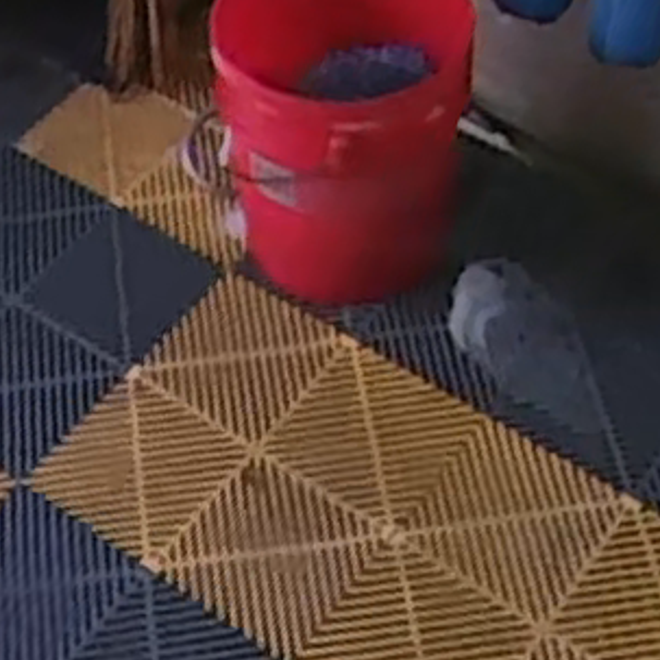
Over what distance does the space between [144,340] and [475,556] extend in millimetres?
508

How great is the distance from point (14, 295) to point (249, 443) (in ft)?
1.276

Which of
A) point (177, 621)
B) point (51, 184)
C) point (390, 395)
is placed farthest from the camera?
point (51, 184)

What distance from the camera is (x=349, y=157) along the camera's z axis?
65.02 inches

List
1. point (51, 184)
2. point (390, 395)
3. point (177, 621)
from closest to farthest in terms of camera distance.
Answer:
point (177, 621)
point (390, 395)
point (51, 184)

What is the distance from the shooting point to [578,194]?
6.203ft

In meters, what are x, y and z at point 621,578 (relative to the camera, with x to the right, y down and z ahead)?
(0.331, 0.281, 1.661)

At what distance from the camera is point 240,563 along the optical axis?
1.645m

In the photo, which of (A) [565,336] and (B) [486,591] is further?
(A) [565,336]

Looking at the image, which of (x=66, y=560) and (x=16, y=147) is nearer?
(x=66, y=560)

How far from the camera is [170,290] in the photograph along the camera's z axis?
6.261ft

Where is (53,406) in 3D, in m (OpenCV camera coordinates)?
(-0.339, 0.093, 1.781)

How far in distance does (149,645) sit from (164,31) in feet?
2.731

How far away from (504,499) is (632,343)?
314 millimetres

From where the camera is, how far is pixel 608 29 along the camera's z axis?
5.879 ft

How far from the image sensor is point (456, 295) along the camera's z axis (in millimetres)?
1857

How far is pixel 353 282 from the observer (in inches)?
74.55

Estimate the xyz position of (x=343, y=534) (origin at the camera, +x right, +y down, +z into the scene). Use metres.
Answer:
(0.015, 0.234, 1.675)

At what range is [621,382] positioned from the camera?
1.826 meters

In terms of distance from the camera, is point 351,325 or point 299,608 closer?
point 299,608

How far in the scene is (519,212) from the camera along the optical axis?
187.6cm

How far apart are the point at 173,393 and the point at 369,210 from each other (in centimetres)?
32.7

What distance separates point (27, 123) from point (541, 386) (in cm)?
83.7
